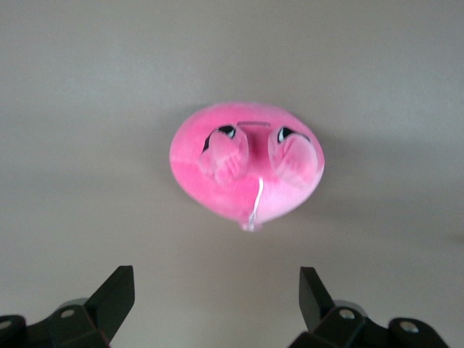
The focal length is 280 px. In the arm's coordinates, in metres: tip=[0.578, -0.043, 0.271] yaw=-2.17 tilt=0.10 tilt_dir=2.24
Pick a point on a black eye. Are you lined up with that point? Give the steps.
Black eye: at (229, 130)
Where the gripper would land: (229, 207)
Error right in the image ≈ 0.005 m
Error up in the image ≈ 0.085 m
Image right, in the arm's axes = (cos(yaw), sin(yaw)) = (cos(-2.17), sin(-2.17)) = (-0.564, -0.826)
Image up, in the arm's axes = (-sin(yaw), cos(yaw)) = (0.826, -0.564)
Move = error right · image right + error up · image up = 0.005 · (-0.564, -0.826) + 0.085 · (0.826, -0.564) = (0.067, -0.052) m
New position = tip + move = (0.578, -0.043) + (0.067, -0.052) = (0.645, -0.095) m
Distance to move = √(0.067² + (-0.052)²) = 0.085 m
Lined up (within 0.02 m)? 0.085 ≥ 0.02, so no
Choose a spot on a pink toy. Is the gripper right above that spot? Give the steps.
Pink toy: at (245, 159)
Where the gripper would land: (229, 207)
Error right in the image ≈ 0.018 m
Error up in the image ≈ 0.060 m
Image right, in the arm's axes = (cos(yaw), sin(yaw)) = (cos(-2.17), sin(-2.17)) = (-0.564, -0.826)
Image up, in the arm's axes = (-sin(yaw), cos(yaw)) = (0.826, -0.564)
Move = error right · image right + error up · image up = 0.018 · (-0.564, -0.826) + 0.060 · (0.826, -0.564) = (0.039, -0.049) m
New position = tip + move = (0.578, -0.043) + (0.039, -0.049) = (0.617, -0.092) m
Distance to move = √(0.039² + (-0.049)²) = 0.063 m
Lined up (within 0.02 m)? 0.063 ≥ 0.02, so no
